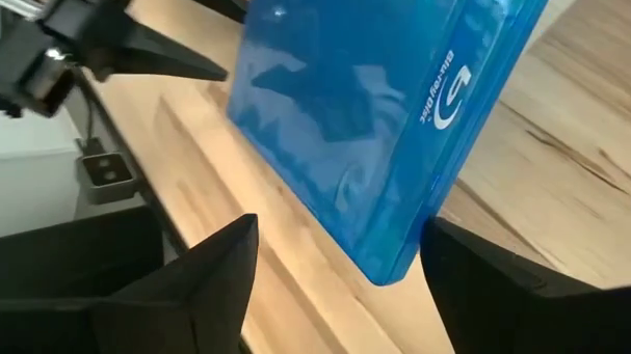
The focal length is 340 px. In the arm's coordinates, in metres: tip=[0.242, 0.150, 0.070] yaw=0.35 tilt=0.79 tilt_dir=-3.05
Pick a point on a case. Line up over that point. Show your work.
Case: at (393, 266)
Going straight down, the gripper lands at: (443, 185)
Error right in the picture ≈ 0.016 m (measured in the arm's xy plane; from this camera angle, the point appears left of the landing spot)
Error up in the picture ≈ -0.012 m
Picture right, in the arm's axes = (cos(yaw), sin(yaw)) = (cos(0.35), sin(0.35)) = (0.939, 0.343)
Picture up, in the arm's axes = (-sin(yaw), cos(yaw)) = (-0.343, 0.939)
Move = error right * picture right + error up * picture up = 0.016 * (0.939, 0.343) + (-0.012) * (-0.343, 0.939) = (0.019, -0.006) m
Target = tip + move = (0.242, 0.150) + (0.019, -0.006) = (0.261, 0.144) m
Distance to move = sqrt(0.019^2 + (-0.006)^2) = 0.01992 m
Lined up before the move (within 0.02 m)? 0.01992 < 0.02, so yes
